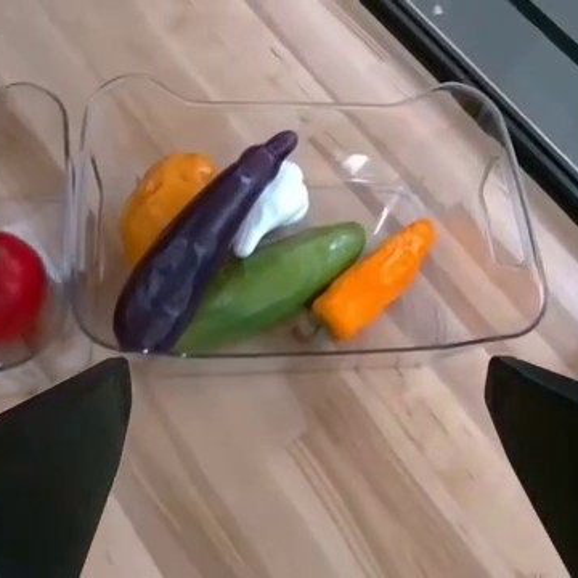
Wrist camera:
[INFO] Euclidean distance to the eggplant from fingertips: 205 millimeters
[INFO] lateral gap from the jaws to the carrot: Right by 63 millimeters
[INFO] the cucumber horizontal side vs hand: Left
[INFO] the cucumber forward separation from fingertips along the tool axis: 224 millimeters
